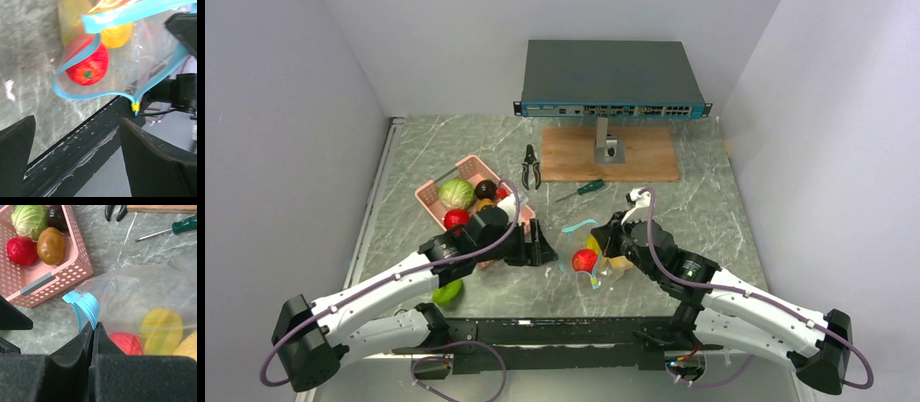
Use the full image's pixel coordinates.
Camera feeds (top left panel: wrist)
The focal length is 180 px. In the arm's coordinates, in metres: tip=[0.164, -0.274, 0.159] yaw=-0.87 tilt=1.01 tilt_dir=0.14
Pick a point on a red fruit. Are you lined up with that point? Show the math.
Red fruit: at (89, 65)
Spot straight below the gripper: (14, 103)
Gap right in the image ≈ 0.064 m
Gap up in the image ≈ 0.054 m
Image right, in the arm's axes = (cos(yaw), sin(yaw)) = (cos(-0.87), sin(-0.87)) = (0.645, -0.764)
Image up, in the arm's axes = (-sin(yaw), cos(yaw)) = (0.764, 0.645)
Move = gap right × image right + gap up × image up = 0.064 × (0.645, -0.764) + 0.054 × (0.764, 0.645) = (0.083, -0.014) m
New position = tip + move = (0.164, -0.274) + (0.083, -0.014) = (0.247, -0.288) m
Length of the move = √(0.083² + (-0.014)²) = 0.084 m
Lined up (within 0.02 m)? 0.084 ≥ 0.02, so no
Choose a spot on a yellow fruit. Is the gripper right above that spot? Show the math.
Yellow fruit: at (115, 35)
Spot straight below the gripper: (14, 103)
Gap right in the image ≈ 0.150 m
Gap up in the image ≈ 0.114 m
Image right, in the arm's axes = (cos(yaw), sin(yaw)) = (cos(-0.87), sin(-0.87)) = (0.645, -0.764)
Image up, in the arm's axes = (-sin(yaw), cos(yaw)) = (0.764, 0.645)
Move = gap right × image right + gap up × image up = 0.150 × (0.645, -0.764) + 0.114 × (0.764, 0.645) = (0.184, -0.041) m
New position = tip + move = (0.164, -0.274) + (0.184, -0.041) = (0.348, -0.315) m
Length of the move = √(0.184² + (-0.041)²) = 0.189 m
Lined up (within 0.02 m)? 0.189 ≥ 0.02, so no
